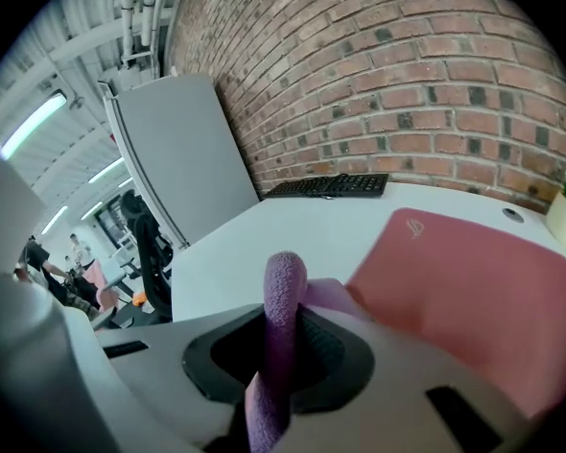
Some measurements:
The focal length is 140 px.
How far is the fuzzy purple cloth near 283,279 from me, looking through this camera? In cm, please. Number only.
9.6
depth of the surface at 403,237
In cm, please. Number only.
18.5
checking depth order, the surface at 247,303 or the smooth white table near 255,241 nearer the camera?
surface at 247,303
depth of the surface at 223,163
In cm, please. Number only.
71.0
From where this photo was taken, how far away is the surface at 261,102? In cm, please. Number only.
52.8
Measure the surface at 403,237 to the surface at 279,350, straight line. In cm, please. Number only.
22.7
